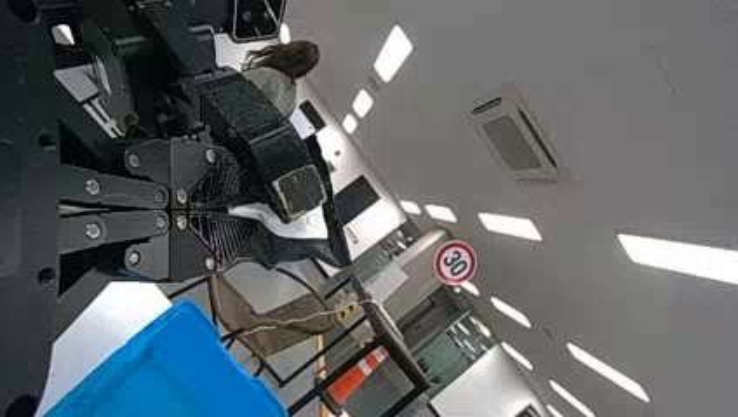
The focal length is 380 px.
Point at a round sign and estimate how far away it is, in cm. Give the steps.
Pixel: (455, 263)
Opposite edges: (455, 240), (455, 284)
Span in pixels = 284 - 240 = 44 px
True span ≈ 43.6 cm
Depth = focal length · true span / span in pixels = 380 · 43.6 / 44 = 376.5 cm
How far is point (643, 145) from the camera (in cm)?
223.6
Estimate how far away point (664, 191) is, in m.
2.31
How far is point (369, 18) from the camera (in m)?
4.15
